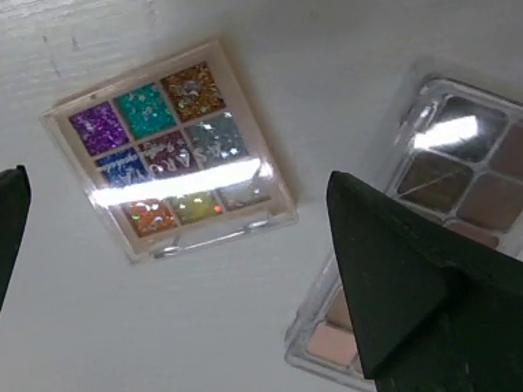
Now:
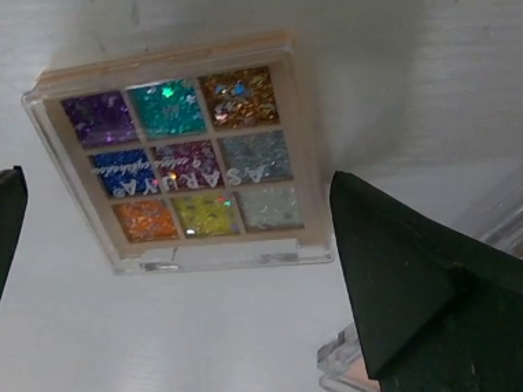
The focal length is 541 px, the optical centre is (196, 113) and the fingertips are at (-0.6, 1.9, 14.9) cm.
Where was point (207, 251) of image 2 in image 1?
[200, 234]
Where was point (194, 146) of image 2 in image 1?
[168, 137]
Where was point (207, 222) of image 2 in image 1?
[195, 207]
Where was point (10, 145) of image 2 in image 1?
[37, 161]
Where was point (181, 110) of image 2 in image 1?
[155, 110]
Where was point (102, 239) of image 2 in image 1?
[116, 234]
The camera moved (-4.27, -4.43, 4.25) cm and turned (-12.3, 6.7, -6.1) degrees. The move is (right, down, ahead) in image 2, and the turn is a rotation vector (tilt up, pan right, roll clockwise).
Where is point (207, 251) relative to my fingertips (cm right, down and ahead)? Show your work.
Same point in image 1: (200, 234)
Lens distortion: small
Without the rotation = (200, 234) rotated by (12.3, -6.7, 6.1) degrees = (130, 113)
Parallax in y = 113 - 251 = -138 px
Pixels from centre = 113 - 113 = 0 px
Depth = (focal length · move down - pixels from centre · move ahead) / parallax = (541 · (-4.43) - 0 · 4.25) / (-138) = (-2396.63 - 0) / (-138) = -2396.63 / (-138) = 17.4 cm
Right of the camera = (x - centre x) · depth / focal length = (207 - 196) · 17.4 / 541 = 0.4 cm
Down from the camera = (y - centre y) · depth / focal length = (251 - 113) · 17.4 / 541 = 4.4 cm
Offset = (right, down, depth) - fingertips = (0.4, 4.4, 17.4) - (-0.6, 1.9, 14.9) = (1.0, 2.5, 2.5) cm
Between the fingers? no
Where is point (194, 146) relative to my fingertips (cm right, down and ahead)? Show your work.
Same point in image 1: (168, 137)
Lens distortion: small
Without the rotation = (168, 137) rotated by (12.3, -6.7, 6.1) degrees = (107, 13)
Parallax in y = 13 - 146 = -133 px
Pixels from centre = 13 - 113 = -100 px
Depth = (focal length · move down - pixels from centre · move ahead) / parallax = (541 · (-4.43) - (-100) · 4.25) / (-133) = (-2396.63 - (-425)) / (-133) = -1971.63 / (-133) = 14.8 cm
Right of the camera = (x - centre x) · depth / focal length = (194 - 196) · 14.8 / 541 = -0.1 cm
Down from the camera = (y - centre y) · depth / focal length = (146 - 113) · 14.8 / 541 = 0.9 cm
Offset = (right, down, depth) - fingertips = (-0.1, 0.9, 14.8) - (-0.6, 1.9, 14.9) = (0.5, -1.0, -0.1) cm
Between the fingers? maybe
